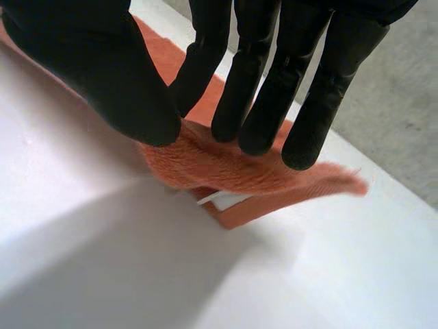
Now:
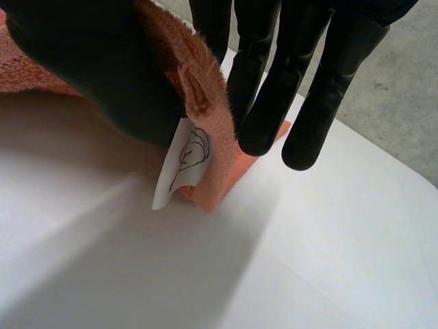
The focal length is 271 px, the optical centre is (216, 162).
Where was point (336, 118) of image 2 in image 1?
[363, 154]
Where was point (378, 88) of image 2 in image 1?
[409, 128]
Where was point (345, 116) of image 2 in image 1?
[372, 152]
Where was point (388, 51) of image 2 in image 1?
[423, 93]
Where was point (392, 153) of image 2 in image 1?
[419, 194]
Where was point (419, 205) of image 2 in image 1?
out of view
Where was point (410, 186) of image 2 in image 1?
out of view
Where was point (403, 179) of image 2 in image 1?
[432, 225]
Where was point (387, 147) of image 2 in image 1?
[414, 187]
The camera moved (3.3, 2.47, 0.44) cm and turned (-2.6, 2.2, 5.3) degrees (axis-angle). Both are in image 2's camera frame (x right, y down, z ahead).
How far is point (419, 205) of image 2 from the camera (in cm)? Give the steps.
In image 1: out of view, so can't triangulate
Depth by eye ≈ 42.8 cm
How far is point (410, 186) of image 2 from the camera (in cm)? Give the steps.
In image 1: out of view, so can't triangulate
Depth by eye ≈ 49.3 cm
